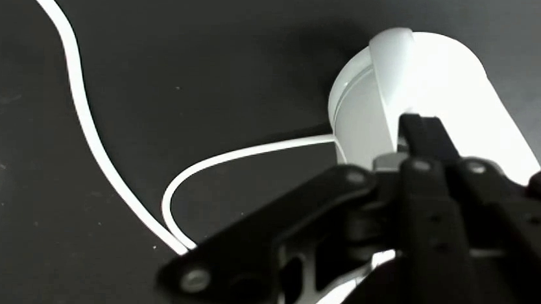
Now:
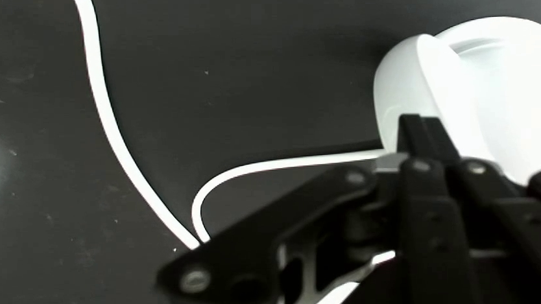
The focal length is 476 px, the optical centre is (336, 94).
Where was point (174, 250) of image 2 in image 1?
[154, 248]
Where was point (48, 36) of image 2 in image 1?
[33, 60]
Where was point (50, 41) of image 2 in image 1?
[34, 64]
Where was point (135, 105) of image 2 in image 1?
[114, 117]
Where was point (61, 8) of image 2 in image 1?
[43, 34]
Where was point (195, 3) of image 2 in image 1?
[164, 27]
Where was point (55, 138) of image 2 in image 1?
[40, 150]
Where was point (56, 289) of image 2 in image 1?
[44, 290]
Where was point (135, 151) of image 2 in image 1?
[113, 154]
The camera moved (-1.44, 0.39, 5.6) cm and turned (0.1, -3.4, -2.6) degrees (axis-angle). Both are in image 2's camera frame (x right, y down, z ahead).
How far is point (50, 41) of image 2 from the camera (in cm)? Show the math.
Same point in image 1: (34, 64)
Lens distortion: small
Without the rotation = (34, 64) rotated by (-0.1, 3.4, 2.6) degrees = (74, 53)
Parallax in x = 74 - 50 = 24 px
Pixels from centre = 74 - 336 = -262 px
Depth = (focal length × move right - pixels from centre × move ahead) / parallax = (476 × (-1.44) - (-262) × 5.6) / 24 = (-685.44 - (-1467.2)) / 24 = 781.76 / 24 = 32.6 cm
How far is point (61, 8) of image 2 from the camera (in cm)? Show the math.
Same point in image 1: (43, 34)
Lens distortion: small
Without the rotation = (43, 34) rotated by (-0.1, 3.4, 2.6) degrees = (84, 25)
Parallax in x = 84 - 61 = 23 px
Pixels from centre = 84 - 336 = -252 px
Depth = (focal length × move right - pixels from centre × move ahead) / parallax = (476 × (-1.44) - (-252) × 5.6) / 23 = (-685.44 - (-1411.2)) / 23 = 725.76 / 23 = 31.6 cm
